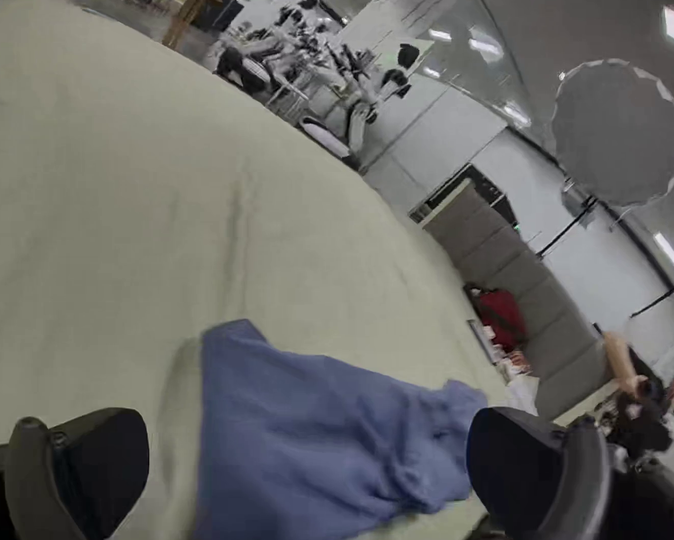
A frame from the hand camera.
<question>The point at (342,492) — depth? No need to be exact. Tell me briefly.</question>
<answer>Along the camera's viewing axis, the point at (342,492) is 0.15 metres out.</answer>
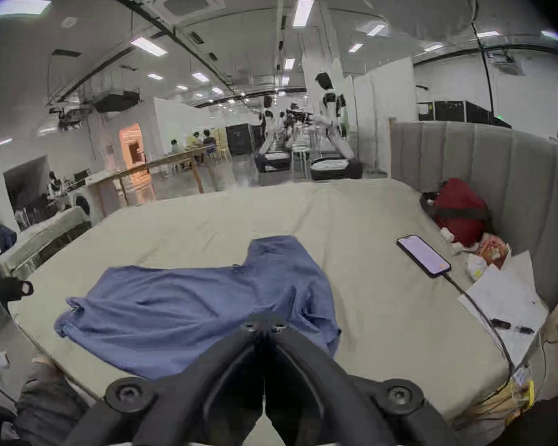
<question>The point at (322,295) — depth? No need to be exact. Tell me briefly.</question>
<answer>Along the camera's viewing axis, the point at (322,295) is 0.33 metres out.</answer>
